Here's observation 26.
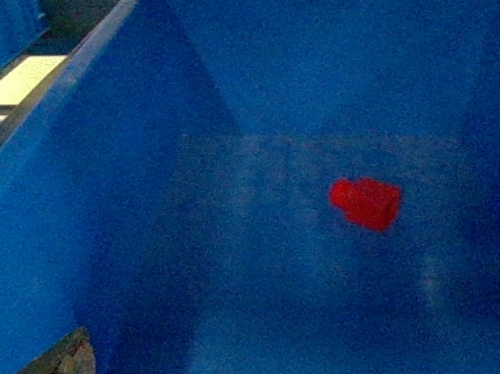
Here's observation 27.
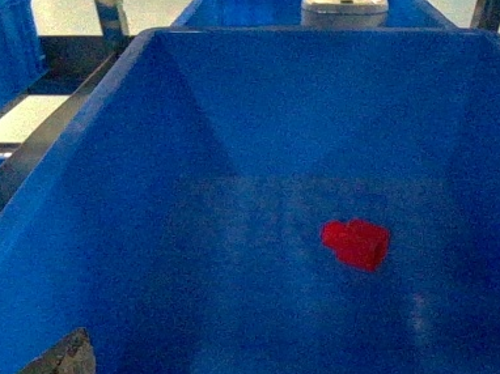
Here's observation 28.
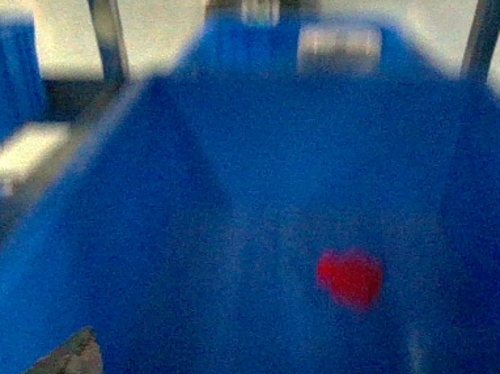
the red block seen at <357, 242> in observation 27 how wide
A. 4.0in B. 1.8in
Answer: B
